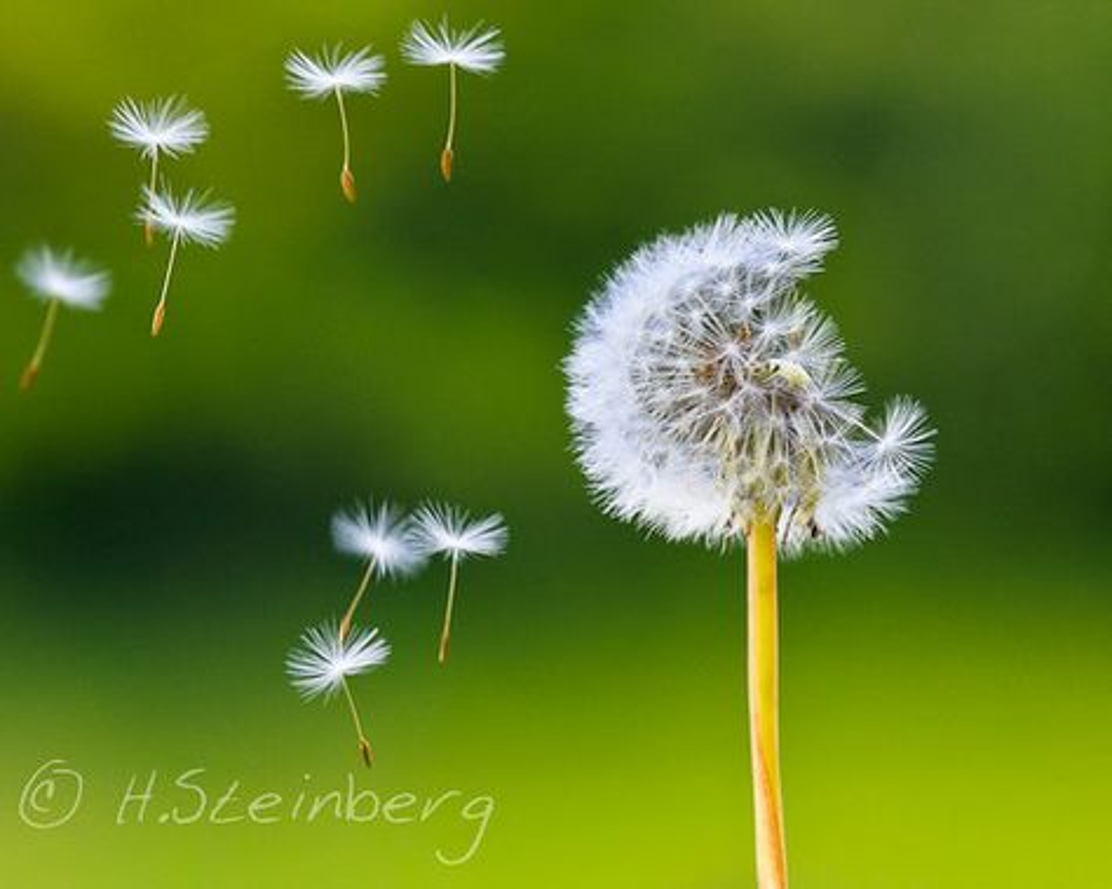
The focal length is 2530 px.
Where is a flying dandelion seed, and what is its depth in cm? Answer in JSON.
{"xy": [456, 57], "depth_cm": 26.9}
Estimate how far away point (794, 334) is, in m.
0.247
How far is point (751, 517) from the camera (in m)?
0.244
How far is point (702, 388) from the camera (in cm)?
25.1
